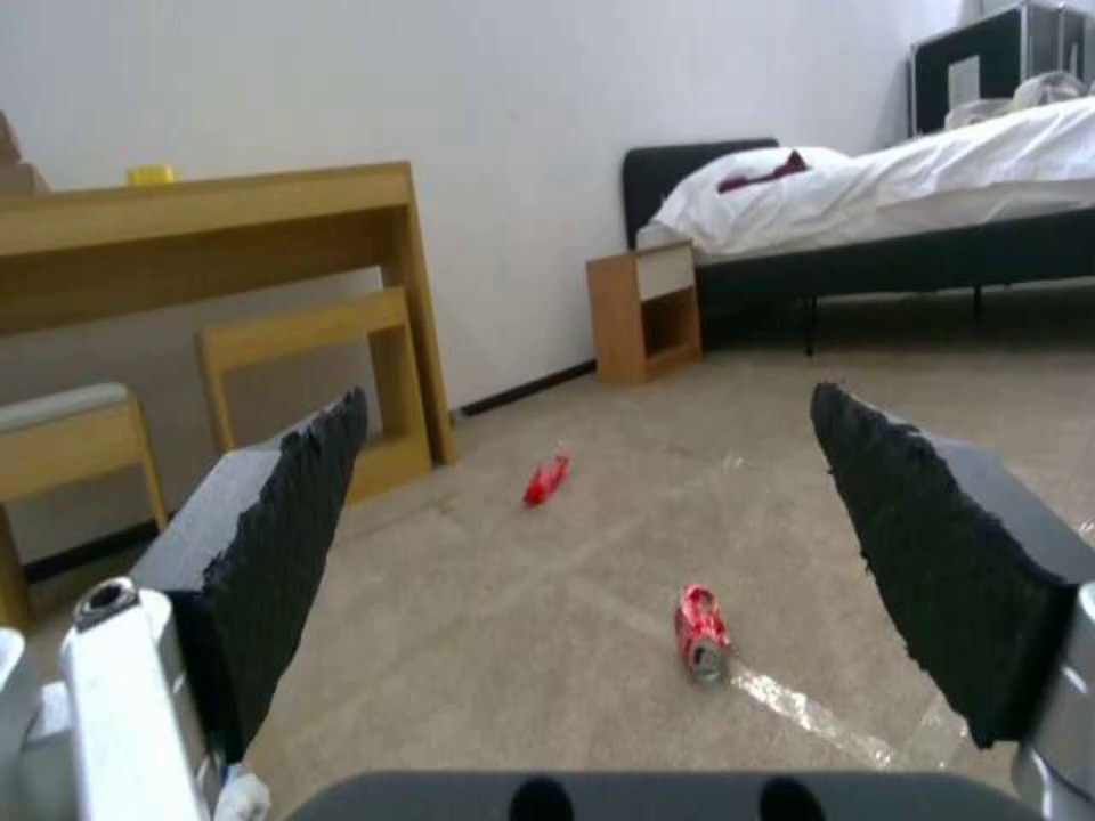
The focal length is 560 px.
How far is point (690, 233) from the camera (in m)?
2.656
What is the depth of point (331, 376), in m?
2.148
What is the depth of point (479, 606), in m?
1.077
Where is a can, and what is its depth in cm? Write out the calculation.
Location: (699, 632)
Edges: (676, 636), (725, 627)
Apparent span = √((725 - 676)² + (636 - 627)²) = 50 px
True span ≈ 7.1 cm
Depth = focal length · true span / apparent span = 560 · 7.1 / 50 = 79.5 cm
